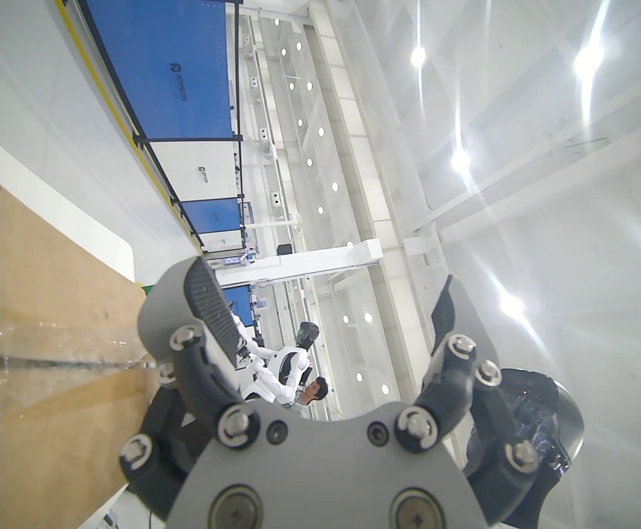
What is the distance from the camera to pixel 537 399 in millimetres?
414

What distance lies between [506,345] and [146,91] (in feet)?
19.116

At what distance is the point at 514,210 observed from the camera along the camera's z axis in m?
3.526

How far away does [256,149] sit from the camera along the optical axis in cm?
678.9

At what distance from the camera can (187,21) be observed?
158.0 centimetres

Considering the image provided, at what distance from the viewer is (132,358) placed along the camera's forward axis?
0.912 ft

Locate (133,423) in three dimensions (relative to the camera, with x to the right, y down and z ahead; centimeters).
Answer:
(-22.2, 18.2, 25.6)

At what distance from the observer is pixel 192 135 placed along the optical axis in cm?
257.6

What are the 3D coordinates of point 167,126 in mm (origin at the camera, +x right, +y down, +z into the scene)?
(-1690, -1441, 2409)

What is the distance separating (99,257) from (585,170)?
14.722 ft

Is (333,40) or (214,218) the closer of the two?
(214,218)

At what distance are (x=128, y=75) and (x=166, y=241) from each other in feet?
6.310

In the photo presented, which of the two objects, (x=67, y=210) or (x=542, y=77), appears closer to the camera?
(x=67, y=210)

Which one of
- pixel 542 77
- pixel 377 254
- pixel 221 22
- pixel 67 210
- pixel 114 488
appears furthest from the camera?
pixel 377 254

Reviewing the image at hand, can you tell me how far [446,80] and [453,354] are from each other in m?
5.276

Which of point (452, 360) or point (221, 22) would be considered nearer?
point (452, 360)

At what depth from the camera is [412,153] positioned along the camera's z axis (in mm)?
4725

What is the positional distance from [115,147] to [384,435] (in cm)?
296.0

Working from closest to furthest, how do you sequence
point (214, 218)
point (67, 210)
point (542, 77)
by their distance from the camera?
point (67, 210) < point (542, 77) < point (214, 218)

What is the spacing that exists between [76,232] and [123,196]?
7.387 ft

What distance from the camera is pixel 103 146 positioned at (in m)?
1.845

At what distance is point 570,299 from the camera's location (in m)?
3.085

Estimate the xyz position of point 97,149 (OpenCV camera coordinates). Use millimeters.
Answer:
(-1799, -895, 1743)
